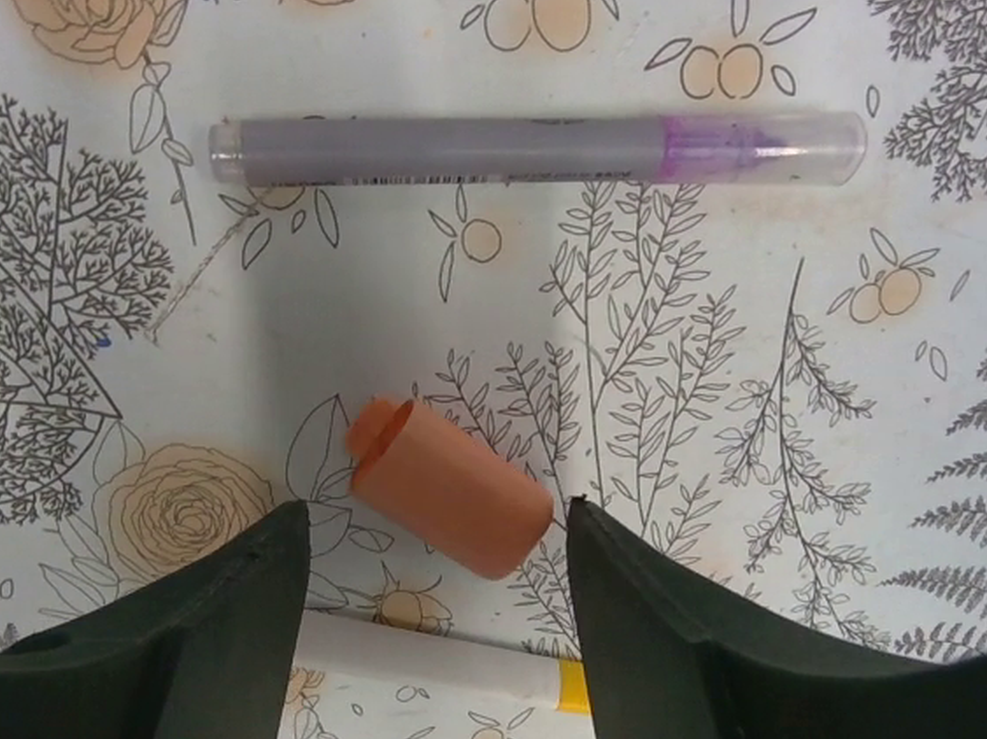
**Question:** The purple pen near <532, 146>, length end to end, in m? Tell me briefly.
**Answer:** About 0.129 metres, I think.

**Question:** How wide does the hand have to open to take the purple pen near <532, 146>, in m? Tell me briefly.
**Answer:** Close to 0.011 metres.

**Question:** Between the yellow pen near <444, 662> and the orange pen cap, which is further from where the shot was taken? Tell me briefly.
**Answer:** That would be the yellow pen.

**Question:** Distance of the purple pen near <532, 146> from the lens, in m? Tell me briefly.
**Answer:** Looks like 0.129 metres.

